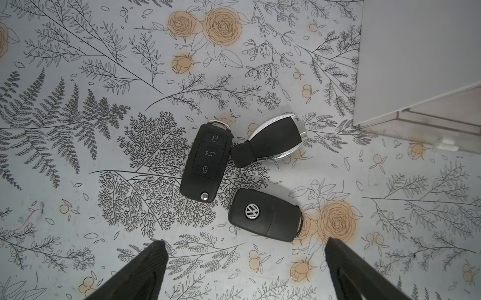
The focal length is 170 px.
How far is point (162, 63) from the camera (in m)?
0.165
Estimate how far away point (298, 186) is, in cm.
16.8
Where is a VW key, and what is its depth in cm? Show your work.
Position in the image: (264, 214)
Endpoints: (232, 203), (301, 227)
Apparent size = sqrt((301 - 232)**2 + (227 - 203)**2) = 73 px
Physical size ~ 6.6 cm
Depth = focal length * physical size / apparent size = 170 * 6.6 / 73 = 15.4 cm
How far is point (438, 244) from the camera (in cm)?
17.6
